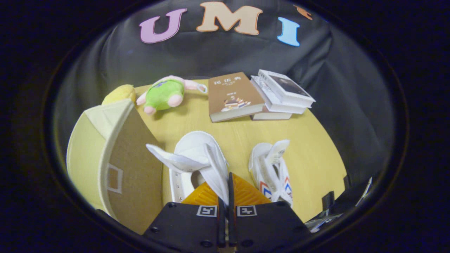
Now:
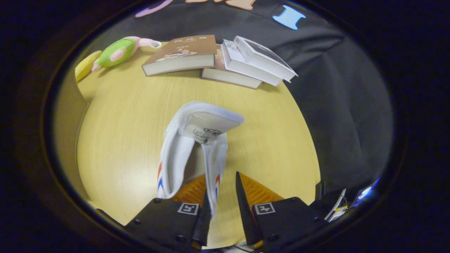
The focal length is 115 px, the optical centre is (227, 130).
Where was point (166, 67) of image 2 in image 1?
[229, 116]
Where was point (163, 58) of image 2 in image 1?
[226, 108]
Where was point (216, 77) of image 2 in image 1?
[262, 117]
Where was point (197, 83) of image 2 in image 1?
[252, 125]
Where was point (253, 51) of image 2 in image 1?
[285, 93]
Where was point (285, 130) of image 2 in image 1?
[315, 145]
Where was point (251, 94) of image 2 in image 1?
[287, 124]
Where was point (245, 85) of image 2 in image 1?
[281, 119]
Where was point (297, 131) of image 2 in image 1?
[323, 144]
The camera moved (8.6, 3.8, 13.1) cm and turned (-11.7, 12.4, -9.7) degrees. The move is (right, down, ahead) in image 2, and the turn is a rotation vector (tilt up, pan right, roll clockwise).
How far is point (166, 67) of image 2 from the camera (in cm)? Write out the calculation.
Same point in image 1: (229, 116)
Lens distortion: too large to triangulate
Estimated depth ≈ 19.7 cm
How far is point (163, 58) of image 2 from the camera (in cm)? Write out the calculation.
Same point in image 1: (226, 108)
Lens distortion: too large to triangulate
Estimated depth ≈ 17.7 cm
